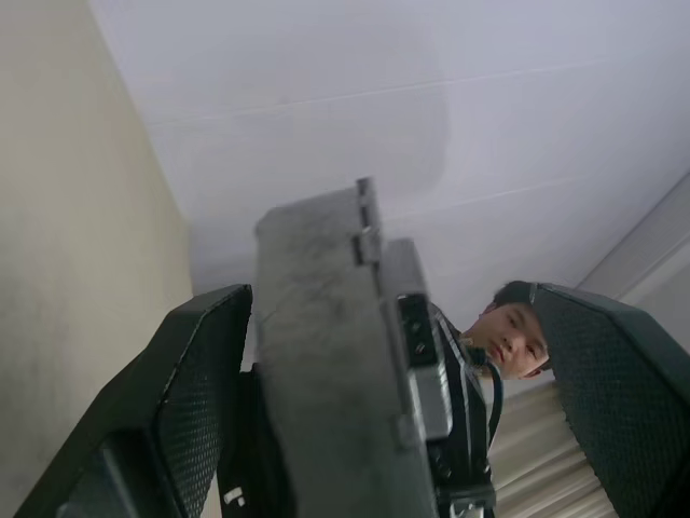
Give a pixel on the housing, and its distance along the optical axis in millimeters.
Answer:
[322, 355], 82 millimeters

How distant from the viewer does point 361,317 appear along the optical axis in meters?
0.084

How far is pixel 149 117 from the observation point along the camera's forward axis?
576 mm

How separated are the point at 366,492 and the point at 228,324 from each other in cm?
4.1

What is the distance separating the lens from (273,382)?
0.081 m

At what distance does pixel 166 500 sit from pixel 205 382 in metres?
0.019

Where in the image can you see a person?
(516, 336)

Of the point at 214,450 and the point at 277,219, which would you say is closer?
the point at 214,450

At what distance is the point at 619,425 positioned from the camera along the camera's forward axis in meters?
0.070

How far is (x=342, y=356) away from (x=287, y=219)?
0.044m

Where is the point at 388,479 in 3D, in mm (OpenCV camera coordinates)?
(8, 37, 72)

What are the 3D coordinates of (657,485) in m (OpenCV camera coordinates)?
(0.046, 0.033, 0.062)

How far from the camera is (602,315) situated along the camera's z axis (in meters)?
0.075

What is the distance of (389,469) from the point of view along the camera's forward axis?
0.072 m

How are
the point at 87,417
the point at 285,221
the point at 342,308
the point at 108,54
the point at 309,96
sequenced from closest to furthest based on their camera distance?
1. the point at 87,417
2. the point at 342,308
3. the point at 285,221
4. the point at 108,54
5. the point at 309,96

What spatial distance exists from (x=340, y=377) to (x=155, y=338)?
0.109 feet

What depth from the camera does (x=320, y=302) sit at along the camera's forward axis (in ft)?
0.296

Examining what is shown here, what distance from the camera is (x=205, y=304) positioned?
8.2 centimetres
